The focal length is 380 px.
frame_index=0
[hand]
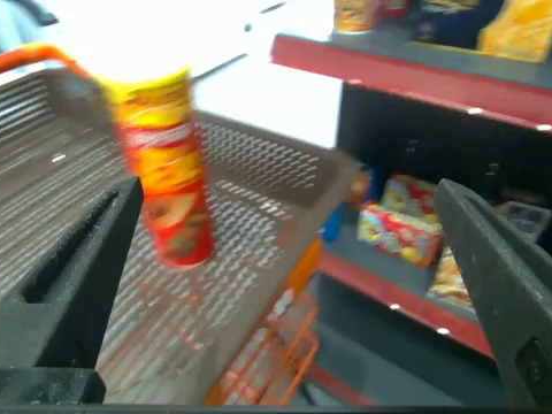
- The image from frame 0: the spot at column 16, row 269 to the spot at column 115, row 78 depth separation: 14 cm
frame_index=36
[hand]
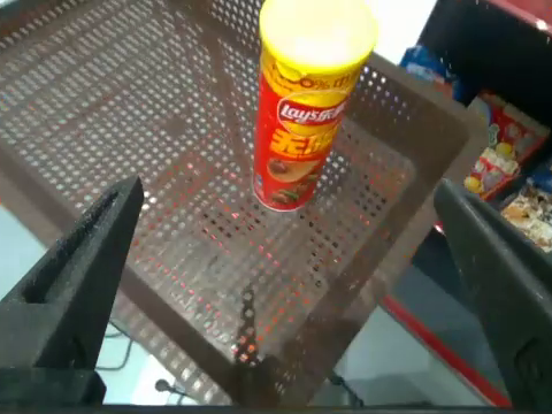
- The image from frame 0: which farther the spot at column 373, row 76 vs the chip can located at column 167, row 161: the spot at column 373, row 76
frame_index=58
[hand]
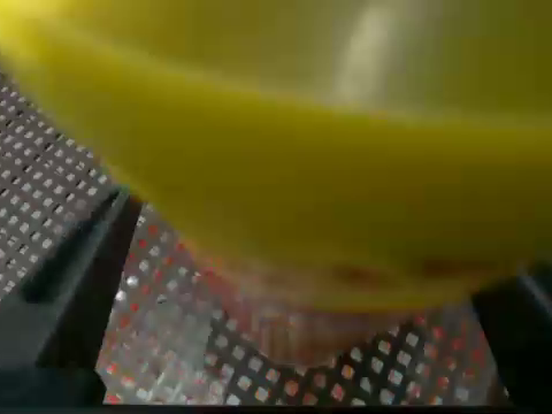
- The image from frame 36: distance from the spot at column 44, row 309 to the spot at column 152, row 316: 24 cm
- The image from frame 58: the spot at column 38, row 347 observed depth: 7 cm
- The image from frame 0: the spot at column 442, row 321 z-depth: 69 cm
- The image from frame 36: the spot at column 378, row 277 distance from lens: 31 cm
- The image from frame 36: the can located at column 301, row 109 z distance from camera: 26 cm
